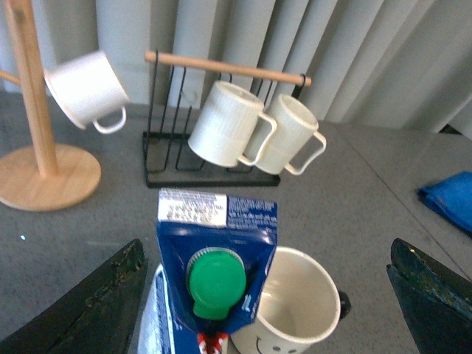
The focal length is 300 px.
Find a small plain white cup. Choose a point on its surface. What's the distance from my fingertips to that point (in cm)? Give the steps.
Where the fingertips would meet: at (262, 243), depth ≈ 10.2 cm
Small plain white cup: at (84, 88), depth ≈ 31.7 cm
Ahead = object depth - fingertip depth = 31.7 - 10.2 = 21.5 cm
Right of the fingertips ≈ -17.4 cm
Down from the fingertips ≈ -12.3 cm
Distance = sqrt(ahead^2 + right^2 + down^2) = sqrt(21.5^2 + (-17.4)^2 + (-12.3)^2) = 30.3 cm
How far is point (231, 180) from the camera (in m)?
0.494
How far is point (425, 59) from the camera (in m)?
0.764
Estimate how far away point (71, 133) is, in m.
0.478
